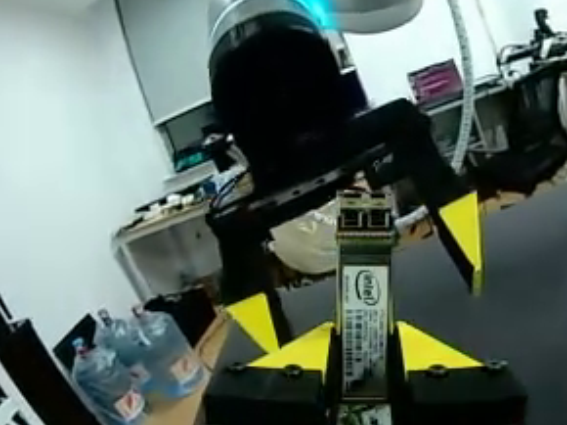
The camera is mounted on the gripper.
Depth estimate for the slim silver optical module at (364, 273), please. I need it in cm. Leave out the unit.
10.0

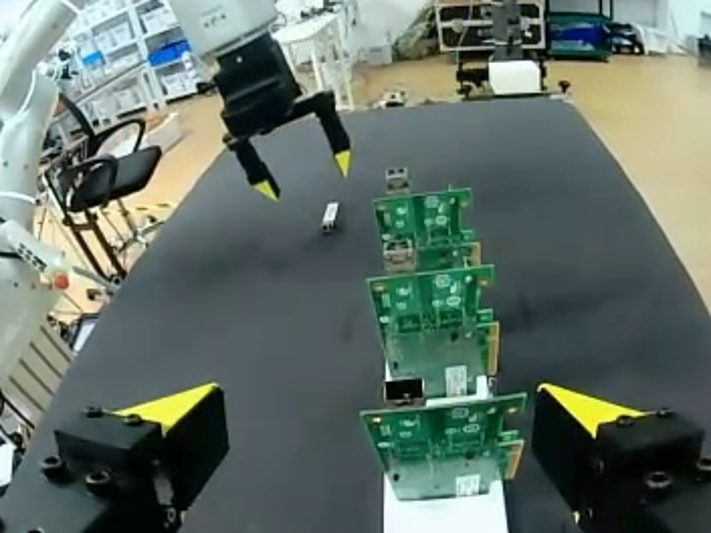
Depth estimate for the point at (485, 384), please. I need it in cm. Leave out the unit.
27.4

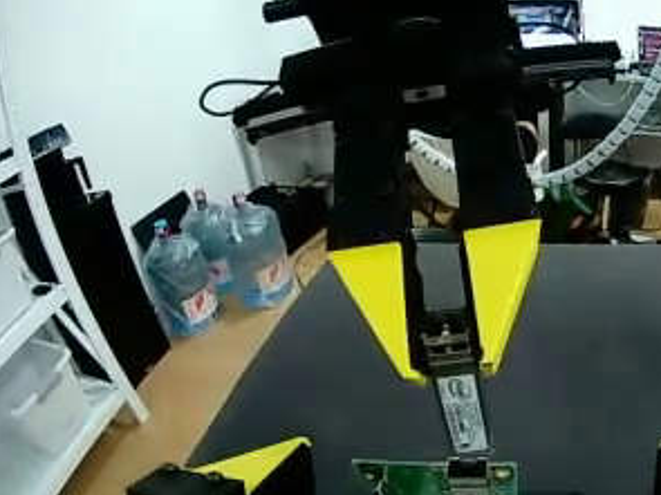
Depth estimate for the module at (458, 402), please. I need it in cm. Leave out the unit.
13.0

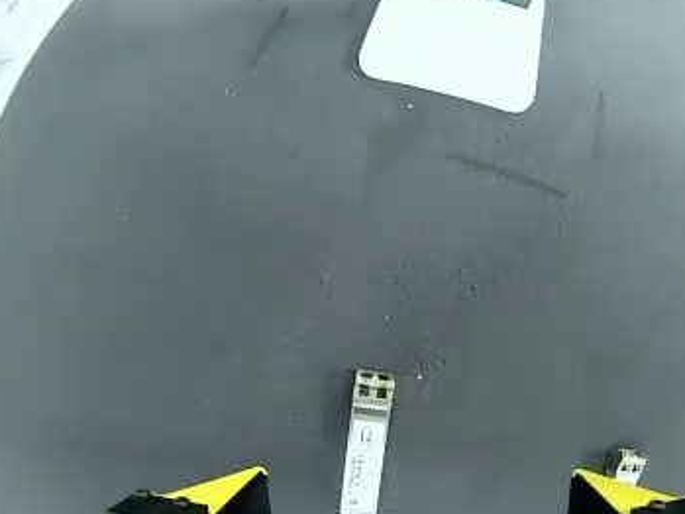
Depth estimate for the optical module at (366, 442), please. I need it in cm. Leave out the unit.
13.8

